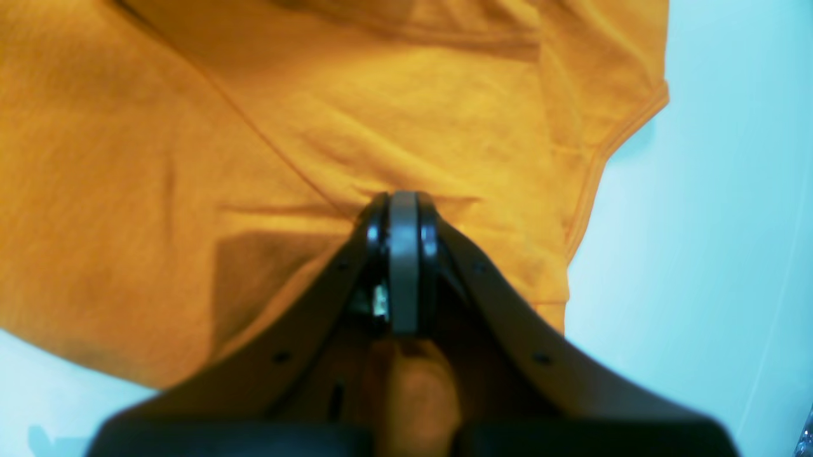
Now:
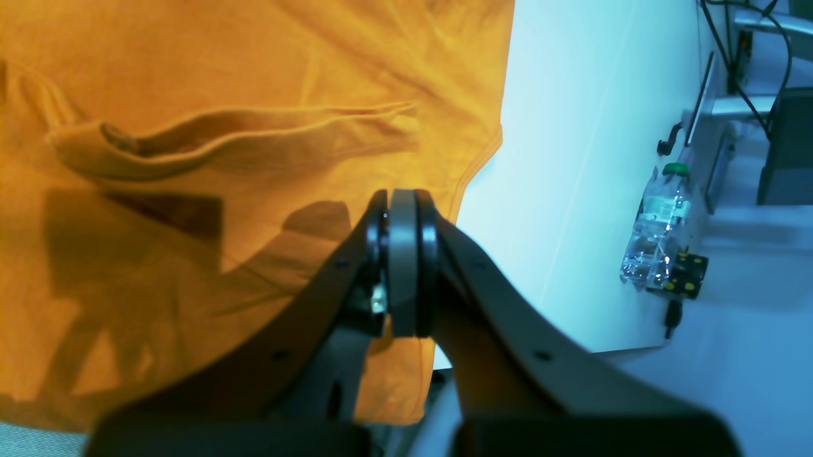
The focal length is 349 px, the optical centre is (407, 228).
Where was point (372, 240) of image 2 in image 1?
on the gripper
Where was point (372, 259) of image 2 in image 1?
on the gripper
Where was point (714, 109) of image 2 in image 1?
out of view
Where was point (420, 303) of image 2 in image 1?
on the gripper
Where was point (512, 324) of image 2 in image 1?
on the gripper
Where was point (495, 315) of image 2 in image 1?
on the gripper
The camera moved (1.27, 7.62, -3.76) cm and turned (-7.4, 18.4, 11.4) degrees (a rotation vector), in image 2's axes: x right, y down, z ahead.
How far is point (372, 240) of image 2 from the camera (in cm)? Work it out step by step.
Same point in image 1: it moves with the camera, so can't triangulate
Depth ≈ 9.5 cm
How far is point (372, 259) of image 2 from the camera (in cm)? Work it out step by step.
Same point in image 1: it moves with the camera, so can't triangulate
Depth ≈ 9.3 cm
